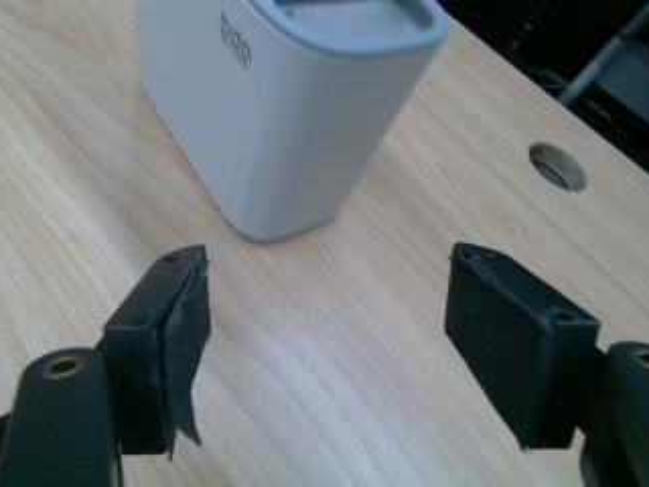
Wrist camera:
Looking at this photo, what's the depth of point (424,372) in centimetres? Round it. 21 centimeters
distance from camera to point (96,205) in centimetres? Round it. 20 centimeters
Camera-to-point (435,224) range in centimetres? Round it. 27 centimeters
